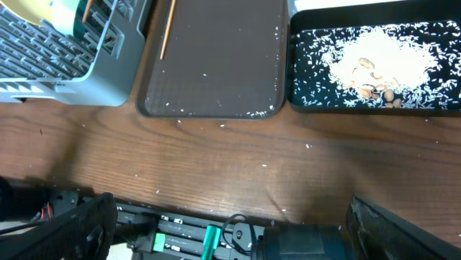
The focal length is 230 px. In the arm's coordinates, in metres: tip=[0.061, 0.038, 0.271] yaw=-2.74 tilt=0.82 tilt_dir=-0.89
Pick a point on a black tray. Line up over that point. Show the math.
Black tray: pixel (217, 79)
Spot straight below the gripper: (282, 215)
Error right in the image: about -0.106 m
Error up in the image: about 0.246 m
Image right, in the arm's axes = (cos(yaw), sin(yaw)) = (cos(-2.74), sin(-2.74)) = (-0.920, -0.391)
Image up, in the arm's axes = (-sin(yaw), cos(yaw)) = (0.391, -0.920)
Move = error right * image right + error up * image up = -0.106 * (-0.920, -0.391) + 0.246 * (0.391, -0.920) = (0.194, -0.185) m
New position = tip + move = (0.061, 0.038) + (0.194, -0.185) = (0.255, -0.147) m
Distance to move = sqrt(0.194^2 + (-0.185)^2) = 0.268 m
Lined up before moving (within 0.02 m)? 0.268 >= 0.02, so no
